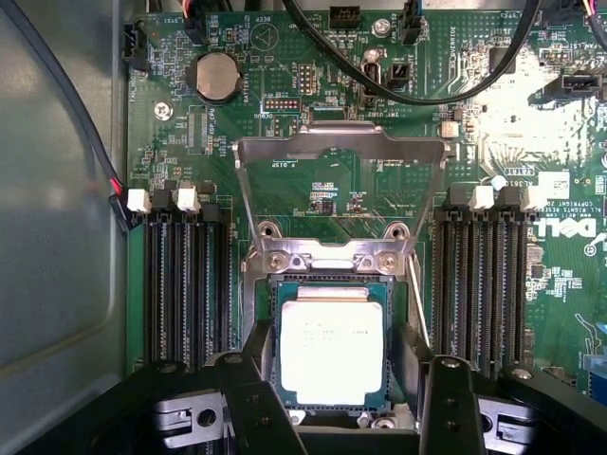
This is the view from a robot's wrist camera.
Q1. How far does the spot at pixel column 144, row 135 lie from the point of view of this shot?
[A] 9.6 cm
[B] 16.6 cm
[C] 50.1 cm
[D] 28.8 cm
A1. B

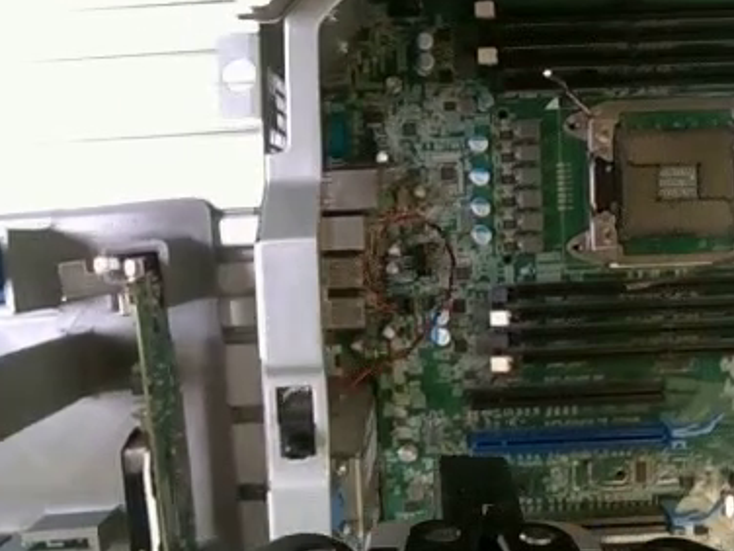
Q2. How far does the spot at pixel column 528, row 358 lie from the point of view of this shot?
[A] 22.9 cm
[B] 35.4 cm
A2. B

